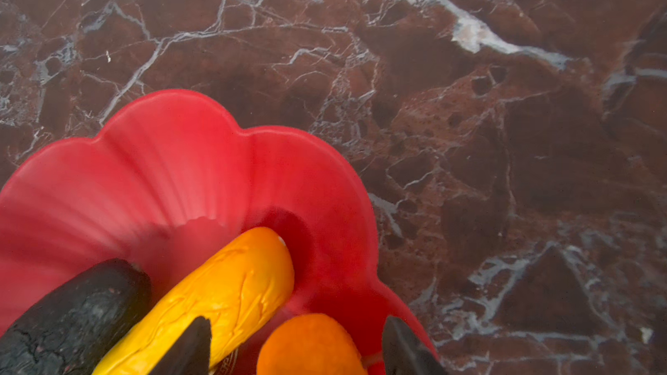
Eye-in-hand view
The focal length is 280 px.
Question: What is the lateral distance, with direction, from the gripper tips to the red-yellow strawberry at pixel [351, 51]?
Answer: No red-yellow strawberry visible.

